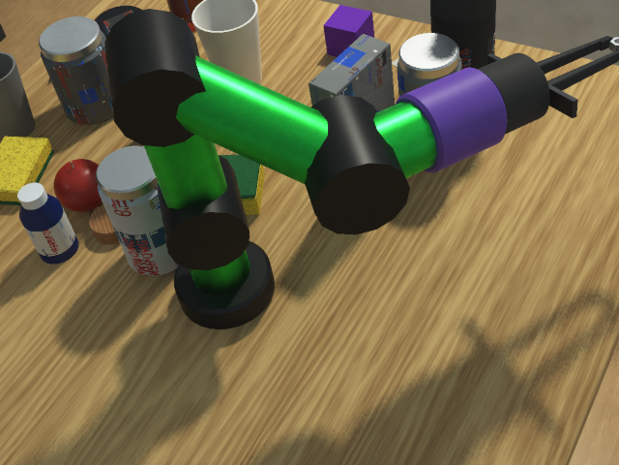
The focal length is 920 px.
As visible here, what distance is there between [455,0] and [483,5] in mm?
34

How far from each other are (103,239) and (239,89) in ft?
1.291

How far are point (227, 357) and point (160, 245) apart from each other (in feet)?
0.489

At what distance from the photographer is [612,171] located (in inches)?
42.40

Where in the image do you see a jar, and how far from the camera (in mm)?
(134,209), 970 mm

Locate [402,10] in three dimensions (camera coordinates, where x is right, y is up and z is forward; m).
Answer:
(0.177, 0.420, 1.746)

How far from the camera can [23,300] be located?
41.75 inches

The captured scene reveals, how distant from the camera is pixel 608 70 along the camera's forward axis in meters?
1.195

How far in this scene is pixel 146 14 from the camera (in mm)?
799

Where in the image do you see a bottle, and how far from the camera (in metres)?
(46, 224), 1.044 metres

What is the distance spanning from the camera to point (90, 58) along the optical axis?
1179 mm

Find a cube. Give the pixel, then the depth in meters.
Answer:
(346,28), 1.242 meters

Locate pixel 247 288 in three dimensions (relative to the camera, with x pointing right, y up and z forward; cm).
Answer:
(-6.7, -5.9, 98.6)

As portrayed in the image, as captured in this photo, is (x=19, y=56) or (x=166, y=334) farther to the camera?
(x=19, y=56)

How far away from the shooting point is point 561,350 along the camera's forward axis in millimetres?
927

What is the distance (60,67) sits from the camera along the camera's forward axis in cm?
117.6

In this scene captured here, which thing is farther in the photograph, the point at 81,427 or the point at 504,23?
the point at 504,23

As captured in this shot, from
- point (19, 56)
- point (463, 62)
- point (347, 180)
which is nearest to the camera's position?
point (347, 180)

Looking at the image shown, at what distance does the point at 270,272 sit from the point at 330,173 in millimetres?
280

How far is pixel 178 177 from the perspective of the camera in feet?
2.792
